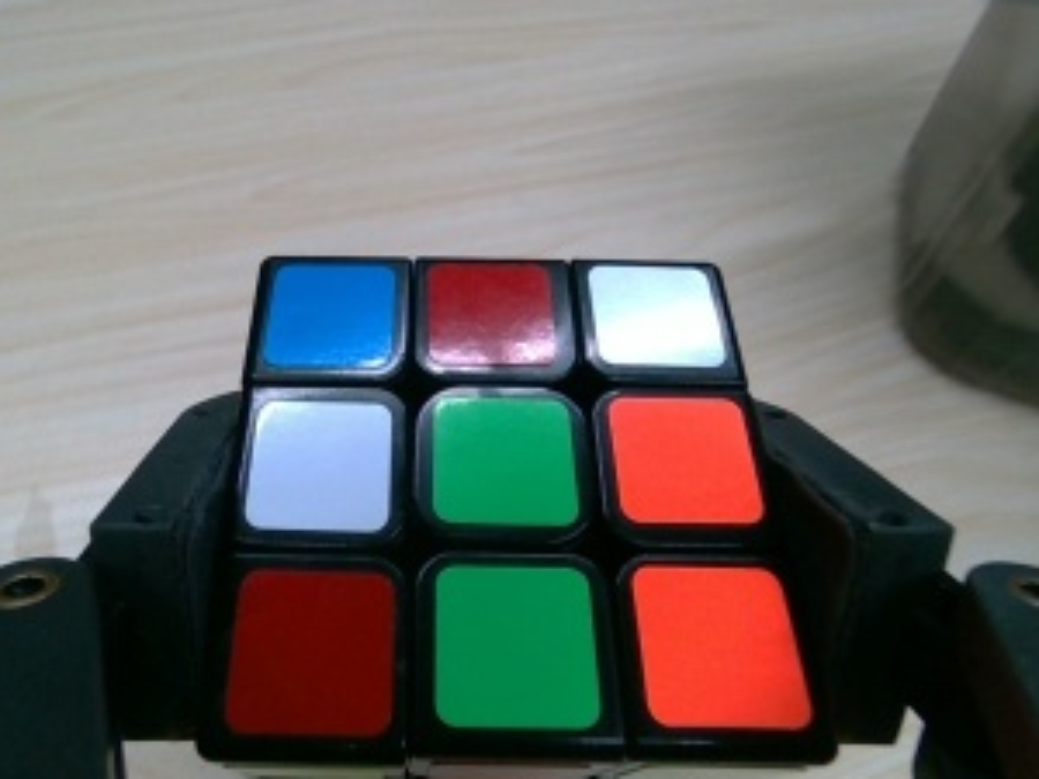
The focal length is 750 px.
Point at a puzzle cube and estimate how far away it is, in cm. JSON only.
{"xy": [514, 514], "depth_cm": 8.2}
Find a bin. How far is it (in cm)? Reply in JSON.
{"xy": [1033, 202], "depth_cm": 18.3}
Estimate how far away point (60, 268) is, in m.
0.25
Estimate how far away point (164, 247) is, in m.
0.25
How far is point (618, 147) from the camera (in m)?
0.29
